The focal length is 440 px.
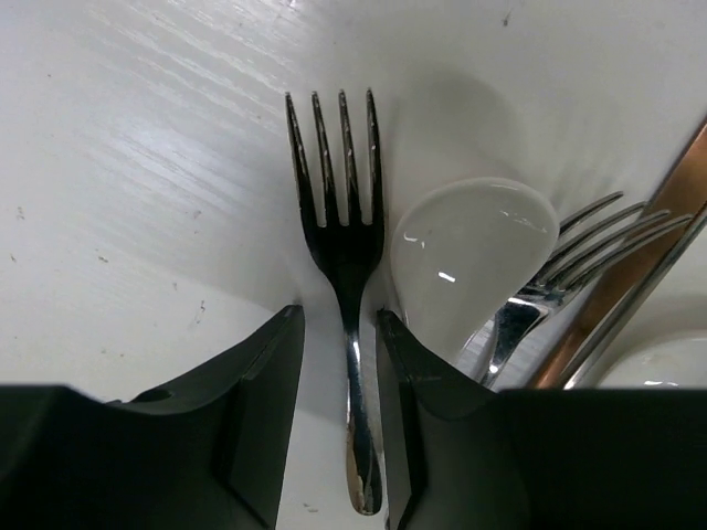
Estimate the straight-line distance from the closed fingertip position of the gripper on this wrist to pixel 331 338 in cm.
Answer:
1.0

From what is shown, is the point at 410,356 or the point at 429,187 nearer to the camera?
the point at 410,356

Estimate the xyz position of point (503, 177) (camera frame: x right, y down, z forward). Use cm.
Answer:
(4.3, -2.6, 12.4)

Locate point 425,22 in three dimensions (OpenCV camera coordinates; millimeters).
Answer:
(18, -61, 106)

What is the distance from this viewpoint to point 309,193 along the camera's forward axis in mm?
128

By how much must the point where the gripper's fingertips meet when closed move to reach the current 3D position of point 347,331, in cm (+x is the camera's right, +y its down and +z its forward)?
(0.4, 0.5, 0.0)

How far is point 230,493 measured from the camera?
6.9 centimetres

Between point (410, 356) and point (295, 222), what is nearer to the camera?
point (410, 356)

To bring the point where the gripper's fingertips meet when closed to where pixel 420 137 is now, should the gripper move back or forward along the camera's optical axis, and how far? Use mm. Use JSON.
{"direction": "back", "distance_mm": 30}

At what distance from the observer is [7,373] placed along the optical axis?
0.17m

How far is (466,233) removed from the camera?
0.431ft

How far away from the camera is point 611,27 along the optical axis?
105mm

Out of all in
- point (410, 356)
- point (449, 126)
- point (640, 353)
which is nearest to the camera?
point (410, 356)

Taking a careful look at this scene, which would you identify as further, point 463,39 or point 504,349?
point 504,349

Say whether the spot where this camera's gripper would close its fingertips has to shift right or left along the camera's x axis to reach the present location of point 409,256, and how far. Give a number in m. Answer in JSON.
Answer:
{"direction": "right", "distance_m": 0.024}

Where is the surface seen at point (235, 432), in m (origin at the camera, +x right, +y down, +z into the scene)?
(-0.019, 0.027, 0.070)

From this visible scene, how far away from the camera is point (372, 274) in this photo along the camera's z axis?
0.465 feet

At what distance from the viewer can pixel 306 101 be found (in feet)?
0.38

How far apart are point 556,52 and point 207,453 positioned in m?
0.12

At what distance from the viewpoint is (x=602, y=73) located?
0.11 meters

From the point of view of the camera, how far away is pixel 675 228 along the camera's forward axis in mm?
129

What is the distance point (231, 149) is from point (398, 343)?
0.07m

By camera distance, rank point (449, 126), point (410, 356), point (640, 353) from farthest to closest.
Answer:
point (640, 353)
point (449, 126)
point (410, 356)

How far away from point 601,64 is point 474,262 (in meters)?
0.06

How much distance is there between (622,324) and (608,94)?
78 millimetres

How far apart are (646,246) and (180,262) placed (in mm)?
148
